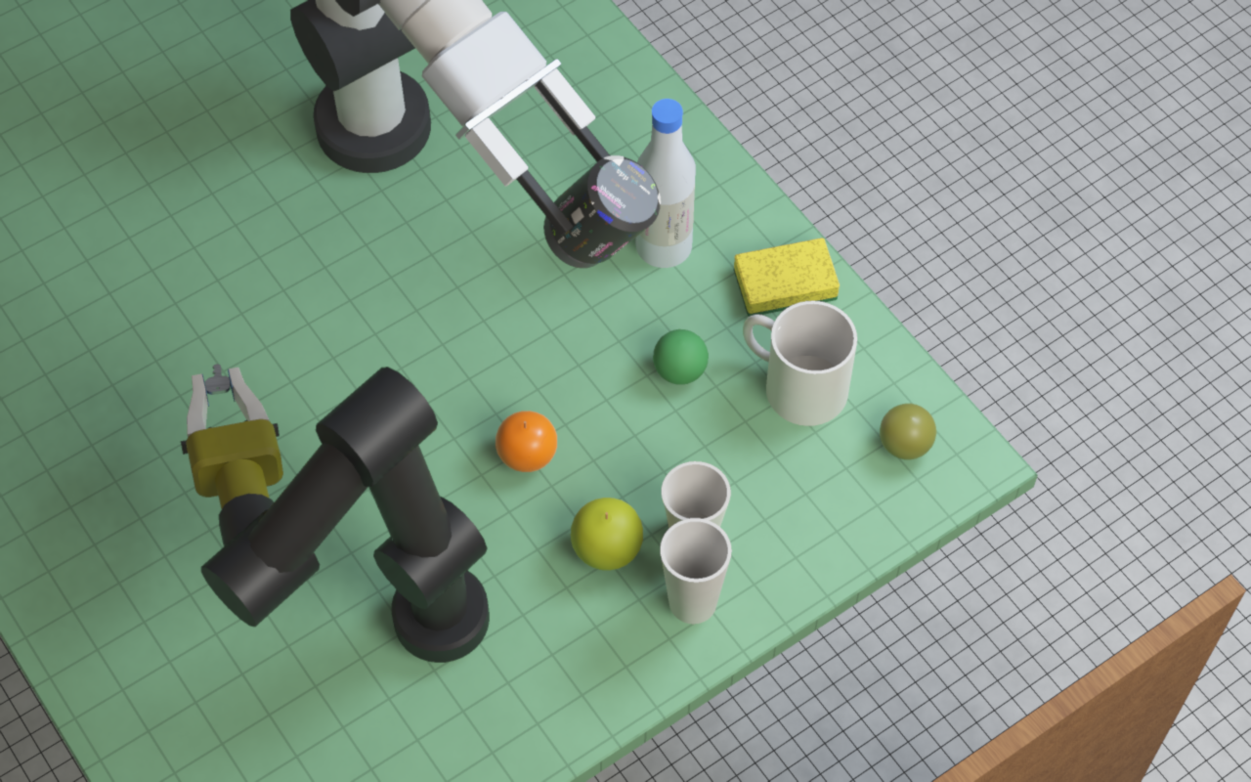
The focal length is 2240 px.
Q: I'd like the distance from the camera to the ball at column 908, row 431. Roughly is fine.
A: 2.2 m.
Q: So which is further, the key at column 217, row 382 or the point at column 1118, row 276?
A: The point at column 1118, row 276.
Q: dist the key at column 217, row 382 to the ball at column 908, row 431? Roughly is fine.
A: 0.7 m.
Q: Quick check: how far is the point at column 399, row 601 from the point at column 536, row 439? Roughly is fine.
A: 0.2 m.
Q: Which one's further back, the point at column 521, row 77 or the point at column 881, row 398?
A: The point at column 881, row 398.
